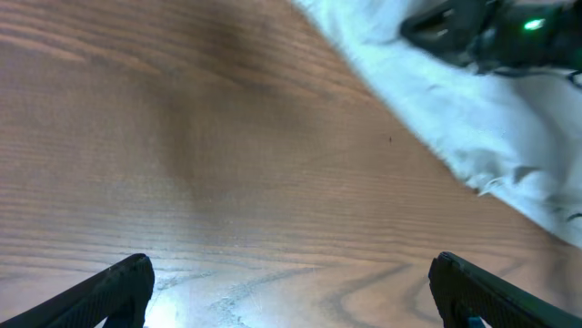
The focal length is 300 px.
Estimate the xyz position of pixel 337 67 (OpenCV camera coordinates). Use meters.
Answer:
(0.051, -0.110, 0.337)

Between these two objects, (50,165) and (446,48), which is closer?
(50,165)

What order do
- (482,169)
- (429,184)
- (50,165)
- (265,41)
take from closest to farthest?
(50,165) → (265,41) → (429,184) → (482,169)

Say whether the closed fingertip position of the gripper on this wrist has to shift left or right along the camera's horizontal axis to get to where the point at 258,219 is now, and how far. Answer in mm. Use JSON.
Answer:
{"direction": "left", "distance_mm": 33}

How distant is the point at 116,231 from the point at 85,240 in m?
0.02

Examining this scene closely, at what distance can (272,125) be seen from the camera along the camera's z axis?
1.002 feet

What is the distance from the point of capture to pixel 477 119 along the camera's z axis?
0.40 metres

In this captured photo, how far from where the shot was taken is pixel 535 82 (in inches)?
16.47

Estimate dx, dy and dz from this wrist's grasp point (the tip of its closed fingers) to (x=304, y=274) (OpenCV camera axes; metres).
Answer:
(0.012, 0.079, 0.205)

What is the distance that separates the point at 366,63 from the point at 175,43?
211mm

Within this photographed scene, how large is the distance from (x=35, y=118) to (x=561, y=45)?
1.466 ft

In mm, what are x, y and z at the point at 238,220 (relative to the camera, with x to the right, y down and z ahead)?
(-53, 55, 285)

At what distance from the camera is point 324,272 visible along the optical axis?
0.31m

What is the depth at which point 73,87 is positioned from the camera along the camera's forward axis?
252 mm

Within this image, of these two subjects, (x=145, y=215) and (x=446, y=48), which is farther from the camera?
(x=446, y=48)

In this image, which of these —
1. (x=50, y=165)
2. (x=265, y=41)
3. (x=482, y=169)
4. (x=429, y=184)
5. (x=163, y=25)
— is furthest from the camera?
(x=482, y=169)

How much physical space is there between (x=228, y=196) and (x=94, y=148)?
123 mm

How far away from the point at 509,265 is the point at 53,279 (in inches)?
20.01

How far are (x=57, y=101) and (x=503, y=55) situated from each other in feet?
1.33

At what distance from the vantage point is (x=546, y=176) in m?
0.42

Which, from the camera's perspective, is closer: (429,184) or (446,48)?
(446,48)

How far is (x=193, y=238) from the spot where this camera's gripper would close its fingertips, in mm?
201

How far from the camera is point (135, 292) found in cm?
8.5

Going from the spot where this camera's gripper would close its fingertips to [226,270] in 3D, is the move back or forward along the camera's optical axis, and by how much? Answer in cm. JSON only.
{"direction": "forward", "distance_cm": 18.2}

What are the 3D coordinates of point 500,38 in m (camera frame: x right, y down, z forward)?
(0.195, -0.118, 0.275)

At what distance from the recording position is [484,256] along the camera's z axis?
378 mm

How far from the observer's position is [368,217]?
33.0 centimetres
